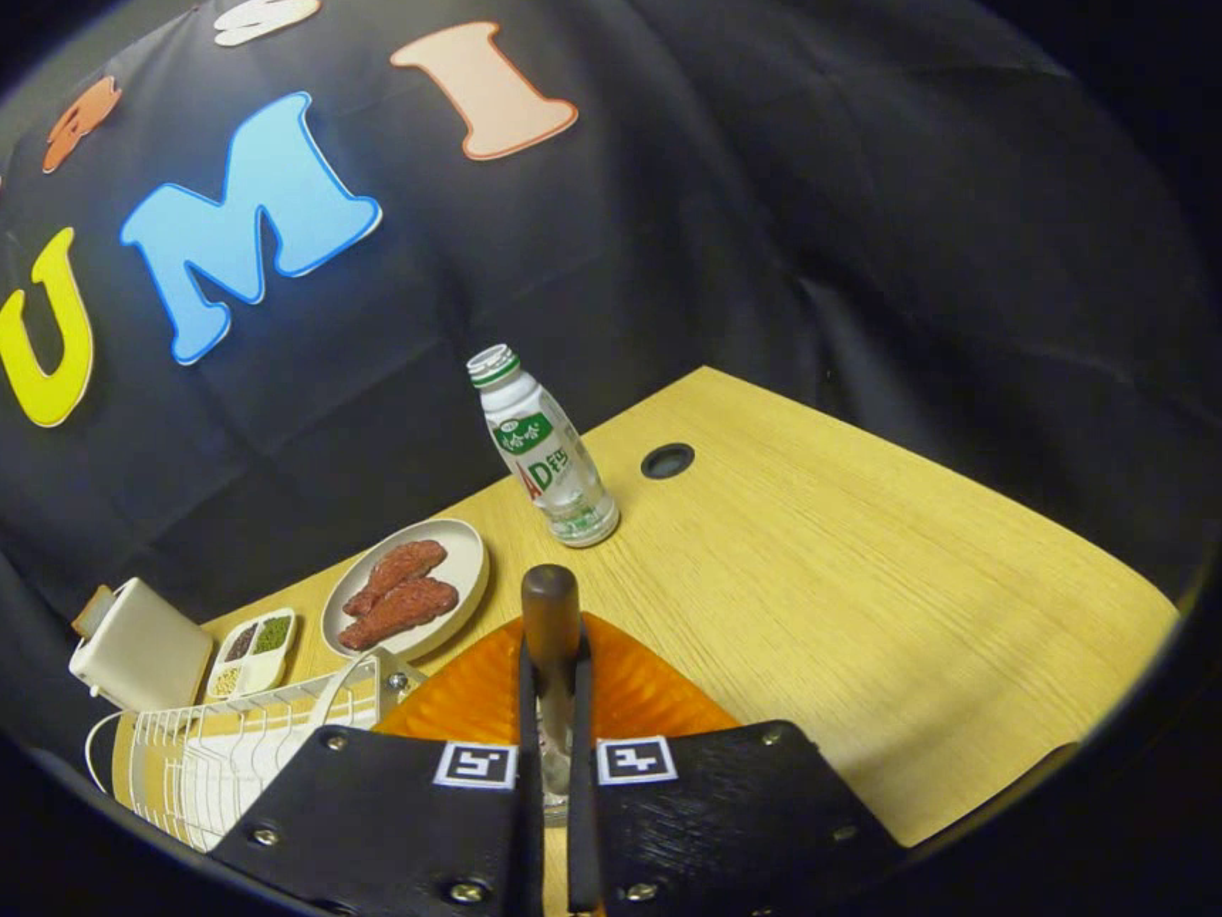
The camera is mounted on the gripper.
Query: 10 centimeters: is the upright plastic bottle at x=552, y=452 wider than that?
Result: No
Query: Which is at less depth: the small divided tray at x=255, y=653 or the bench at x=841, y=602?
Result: Looks like the bench.
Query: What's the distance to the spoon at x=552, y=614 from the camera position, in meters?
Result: Approximately 0.101 meters.
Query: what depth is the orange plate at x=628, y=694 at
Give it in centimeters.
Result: Estimated at 9.3 centimeters.
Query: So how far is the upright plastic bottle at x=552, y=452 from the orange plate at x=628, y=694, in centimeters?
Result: That's roughly 25.5 centimeters.
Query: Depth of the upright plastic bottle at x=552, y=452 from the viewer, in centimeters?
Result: It's roughly 34.1 centimeters from the lens.
